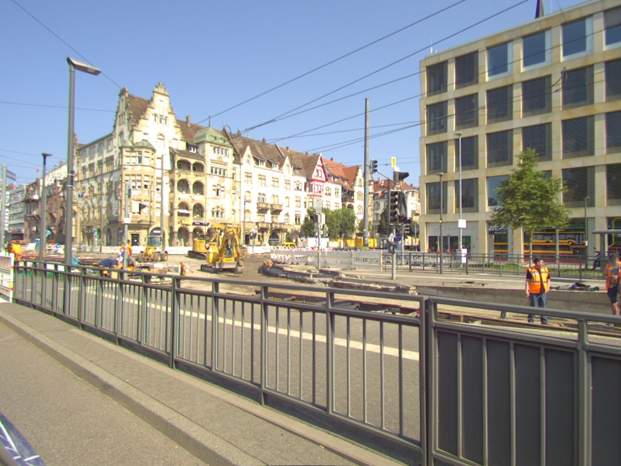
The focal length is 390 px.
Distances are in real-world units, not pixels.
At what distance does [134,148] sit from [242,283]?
45143 mm

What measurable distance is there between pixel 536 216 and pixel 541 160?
891 centimetres

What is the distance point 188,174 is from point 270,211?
19902 millimetres

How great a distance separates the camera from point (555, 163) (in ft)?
99.0

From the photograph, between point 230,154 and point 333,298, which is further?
point 230,154

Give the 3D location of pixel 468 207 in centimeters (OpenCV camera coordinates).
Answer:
(1412, -226, 3485)

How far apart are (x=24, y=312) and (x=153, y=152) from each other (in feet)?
184

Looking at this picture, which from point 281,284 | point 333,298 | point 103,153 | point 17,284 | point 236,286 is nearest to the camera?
point 17,284

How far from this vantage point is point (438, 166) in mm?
36954

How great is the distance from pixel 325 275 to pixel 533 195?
15.4 metres

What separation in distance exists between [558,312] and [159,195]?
57423 mm

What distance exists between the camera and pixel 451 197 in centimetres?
3560

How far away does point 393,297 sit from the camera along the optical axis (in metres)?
14.7

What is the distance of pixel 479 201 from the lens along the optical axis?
111 ft

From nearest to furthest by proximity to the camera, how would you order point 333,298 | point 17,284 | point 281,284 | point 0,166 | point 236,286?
point 17,284 → point 0,166 → point 333,298 → point 236,286 → point 281,284

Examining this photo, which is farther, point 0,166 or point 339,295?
point 339,295

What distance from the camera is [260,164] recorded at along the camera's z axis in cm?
7502

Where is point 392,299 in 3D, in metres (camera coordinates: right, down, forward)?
(3.04, 2.39, 14.35)

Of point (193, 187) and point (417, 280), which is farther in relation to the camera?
point (193, 187)

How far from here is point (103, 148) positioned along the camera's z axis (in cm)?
6373

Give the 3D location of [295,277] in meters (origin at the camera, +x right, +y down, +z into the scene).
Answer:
(-0.84, 2.36, 20.97)

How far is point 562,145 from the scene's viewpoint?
30.3 meters

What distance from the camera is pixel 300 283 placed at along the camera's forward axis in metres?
20.2
